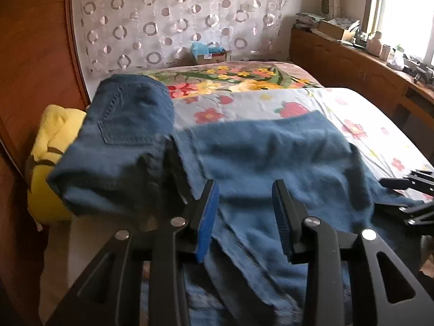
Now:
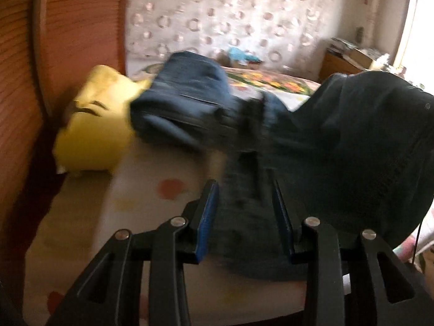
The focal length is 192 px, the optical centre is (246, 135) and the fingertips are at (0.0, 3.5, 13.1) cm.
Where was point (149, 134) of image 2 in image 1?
[77, 207]
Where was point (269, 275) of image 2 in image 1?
out of view
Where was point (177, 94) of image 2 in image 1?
[101, 143]
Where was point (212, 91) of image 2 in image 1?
[143, 125]
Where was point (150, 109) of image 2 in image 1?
[69, 179]
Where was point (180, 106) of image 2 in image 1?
[96, 169]
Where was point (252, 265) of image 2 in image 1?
out of view
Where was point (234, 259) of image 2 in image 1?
out of view
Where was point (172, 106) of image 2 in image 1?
[86, 172]
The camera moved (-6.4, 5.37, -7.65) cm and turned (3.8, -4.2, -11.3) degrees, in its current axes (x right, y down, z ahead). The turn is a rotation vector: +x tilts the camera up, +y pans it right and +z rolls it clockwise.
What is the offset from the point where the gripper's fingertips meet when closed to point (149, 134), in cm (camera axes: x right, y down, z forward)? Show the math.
Same point in image 1: (77, 207)
Lens distortion: too large to triangulate
Depth ~ 22.4 cm
Right of the camera ~ -12.6 cm
Down from the camera ~ -0.2 cm
From the fingertips = (right, down, depth) - fingertips = (-12.6, -0.2, 22.4) - (0.0, 3.5, 13.1) = (-12.6, -3.7, 9.3) cm
Between the fingers? no
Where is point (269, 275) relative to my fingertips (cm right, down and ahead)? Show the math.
Same point in image 1: out of view, so can't triangulate
Depth ~ 14.5 cm
Right of the camera ~ 2.1 cm
Down from the camera ~ 13.1 cm
From the fingertips = (right, down, depth) - fingertips = (2.1, 13.1, 14.5) - (0.0, 3.5, 13.1) = (2.1, 9.6, 1.4) cm
Between the fingers? no
